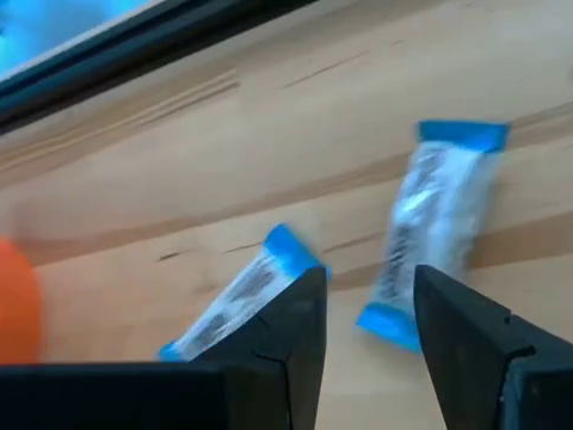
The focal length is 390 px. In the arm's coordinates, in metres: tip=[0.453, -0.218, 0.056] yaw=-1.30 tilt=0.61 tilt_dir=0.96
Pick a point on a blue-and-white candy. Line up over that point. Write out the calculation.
Blue-and-white candy: pixel (435, 227)
Where the gripper would land: (421, 272)
Error right in the image ≈ 0.010 m
Error up in the image ≈ 0.017 m
Image right, in the arm's axes = (cos(yaw), sin(yaw)) = (cos(-1.30), sin(-1.30)) = (0.267, -0.964)
Image up, in the arm's axes = (-sin(yaw), cos(yaw)) = (0.964, 0.267)
Move = error right × image right + error up × image up = 0.010 × (0.267, -0.964) + 0.017 × (0.964, 0.267) = (0.019, -0.005) m
New position = tip + move = (0.453, -0.218) + (0.019, -0.005) = (0.472, -0.223) m
Length of the move = √(0.019² + (-0.005)²) = 0.01965 m
Lined up to begin with (within 0.02 m)? 0.01965 < 0.02, so yes
